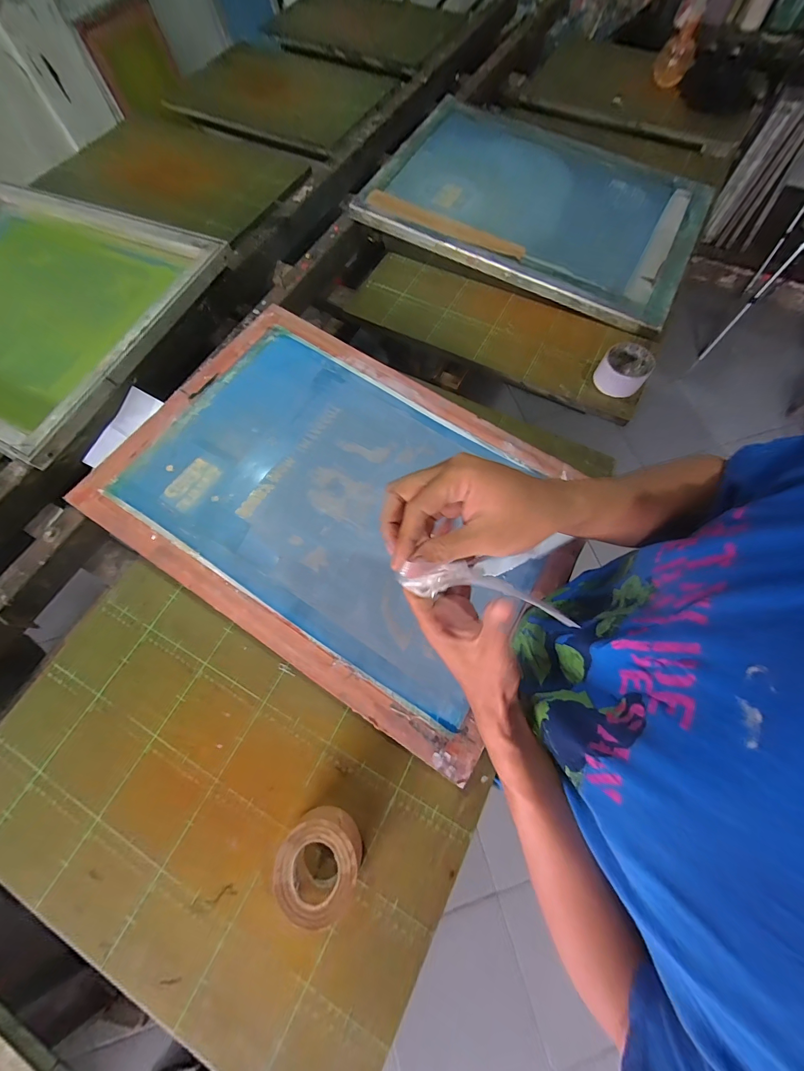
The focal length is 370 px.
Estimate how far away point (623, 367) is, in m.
0.628
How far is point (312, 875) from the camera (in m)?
0.378
